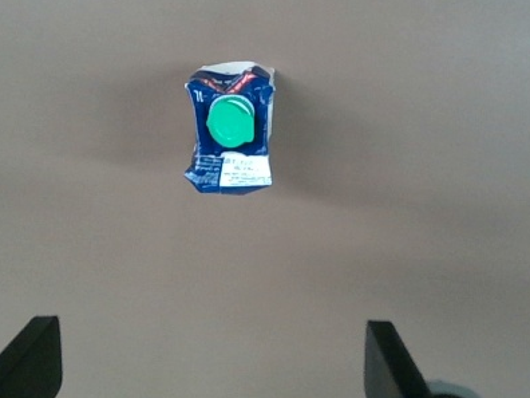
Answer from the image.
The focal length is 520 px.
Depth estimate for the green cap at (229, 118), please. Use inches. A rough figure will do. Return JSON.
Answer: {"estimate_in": 13}
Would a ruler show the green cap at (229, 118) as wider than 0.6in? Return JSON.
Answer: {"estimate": true}
